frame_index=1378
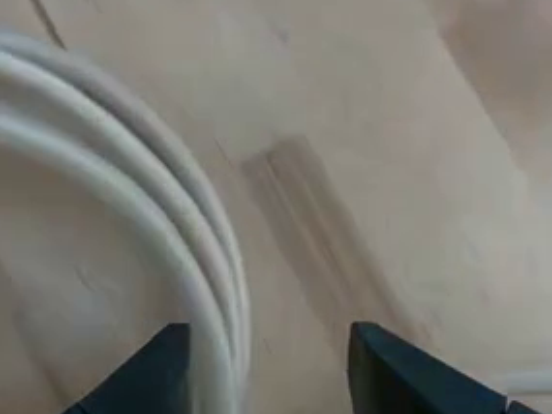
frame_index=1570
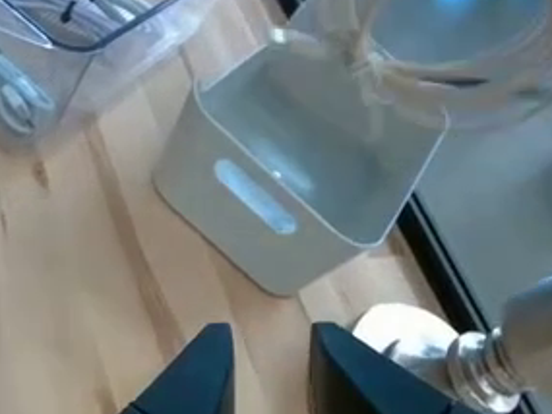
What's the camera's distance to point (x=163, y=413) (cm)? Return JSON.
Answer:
{"result_cm": 7.0}
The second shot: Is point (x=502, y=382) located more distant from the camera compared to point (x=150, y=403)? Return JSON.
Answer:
{"result": true}
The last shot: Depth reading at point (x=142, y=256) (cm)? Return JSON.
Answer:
{"result_cm": 36.6}
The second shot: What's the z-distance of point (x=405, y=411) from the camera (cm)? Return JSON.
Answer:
{"result_cm": 7.3}
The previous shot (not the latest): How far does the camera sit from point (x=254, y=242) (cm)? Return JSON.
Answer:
{"result_cm": 14.7}
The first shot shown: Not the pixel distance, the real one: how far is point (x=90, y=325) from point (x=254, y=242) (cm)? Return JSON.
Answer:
{"result_cm": 4.2}
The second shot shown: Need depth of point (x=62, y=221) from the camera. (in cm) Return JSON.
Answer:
{"result_cm": 34.9}
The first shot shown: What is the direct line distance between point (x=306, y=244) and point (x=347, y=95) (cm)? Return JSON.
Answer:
{"result_cm": 3.9}
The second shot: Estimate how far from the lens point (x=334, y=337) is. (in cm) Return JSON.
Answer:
{"result_cm": 9.8}
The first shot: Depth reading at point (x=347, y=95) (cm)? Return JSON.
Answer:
{"result_cm": 15.9}
